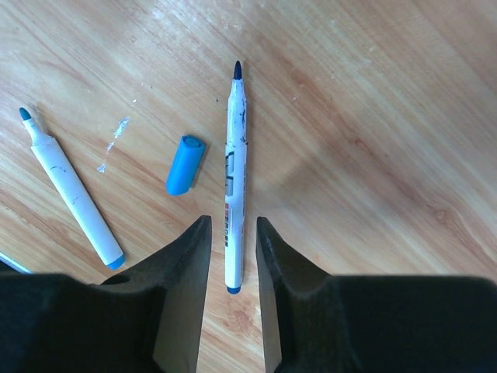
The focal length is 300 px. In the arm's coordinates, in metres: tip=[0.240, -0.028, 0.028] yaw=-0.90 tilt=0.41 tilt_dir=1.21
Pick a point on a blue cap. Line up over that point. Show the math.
Blue cap: pixel (189, 153)
Where the gripper would land: (237, 214)
Error right in the picture ≈ -0.023 m
Error up in the picture ≈ 0.032 m
Picture right, in the arm's axes = (cos(yaw), sin(yaw)) = (cos(-0.90), sin(-0.90)) = (0.622, -0.783)
Picture up, in the arm's axes = (-sin(yaw), cos(yaw)) = (0.783, 0.622)
Move = error right * picture right + error up * picture up = -0.023 * (0.622, -0.783) + 0.032 * (0.783, 0.622) = (0.011, 0.038) m
New position = tip + move = (0.240, -0.028) + (0.011, 0.038) = (0.251, 0.010) m
Distance to move = sqrt(0.011^2 + 0.038^2) = 0.040 m
Lined up before the move (within 0.02 m)? 0.040 >= 0.02, so no
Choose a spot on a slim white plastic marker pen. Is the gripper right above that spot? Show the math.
Slim white plastic marker pen: pixel (45, 148)
Where the gripper would land: (237, 214)
Error right in the picture ≈ -0.110 m
Error up in the picture ≈ 0.026 m
Picture right, in the arm's axes = (cos(yaw), sin(yaw)) = (cos(-0.90), sin(-0.90)) = (0.622, -0.783)
Picture up, in the arm's axes = (-sin(yaw), cos(yaw)) = (0.783, 0.622)
Move = error right * picture right + error up * picture up = -0.110 * (0.622, -0.783) + 0.026 * (0.783, 0.622) = (-0.048, 0.102) m
New position = tip + move = (0.240, -0.028) + (-0.048, 0.102) = (0.192, 0.074) m
Distance to move = sqrt((-0.048)^2 + 0.102^2) = 0.113 m
Lined up (within 0.02 m)? 0.113 >= 0.02, so no
